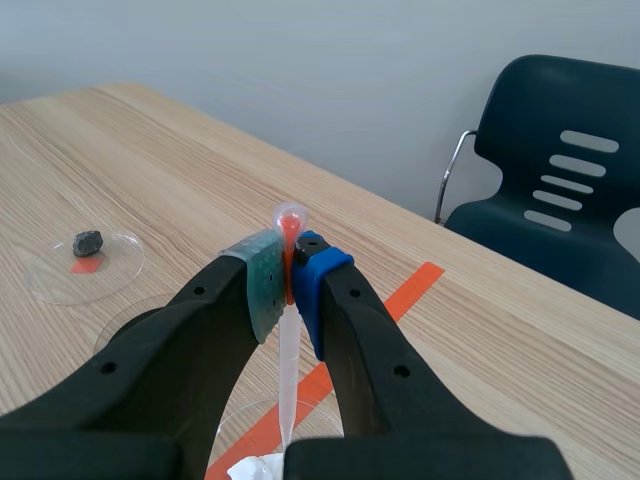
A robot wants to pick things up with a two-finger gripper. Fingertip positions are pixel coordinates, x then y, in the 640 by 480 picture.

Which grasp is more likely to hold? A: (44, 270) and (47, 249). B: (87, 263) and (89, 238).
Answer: B

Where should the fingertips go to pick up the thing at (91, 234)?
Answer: [[61, 257], [116, 244]]

